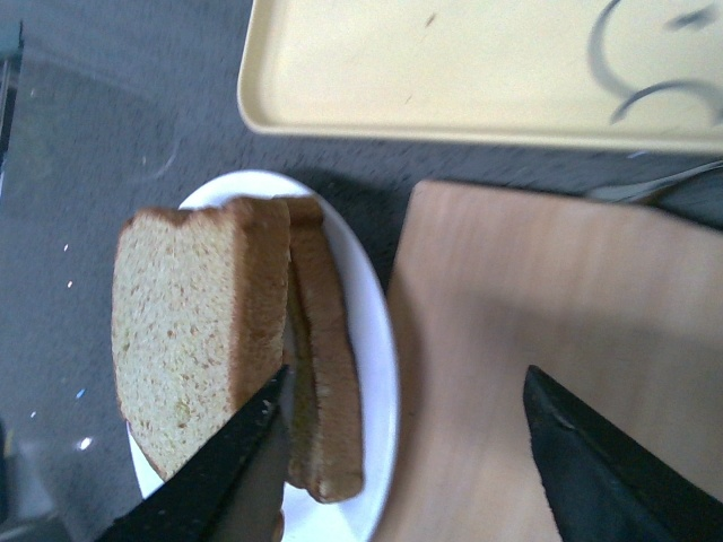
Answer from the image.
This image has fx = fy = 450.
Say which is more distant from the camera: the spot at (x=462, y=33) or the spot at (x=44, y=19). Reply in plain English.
That's the spot at (x=44, y=19).
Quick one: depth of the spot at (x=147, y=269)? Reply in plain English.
Approximately 0.180 m.
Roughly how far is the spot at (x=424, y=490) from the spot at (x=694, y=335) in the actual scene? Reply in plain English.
roughly 0.096 m
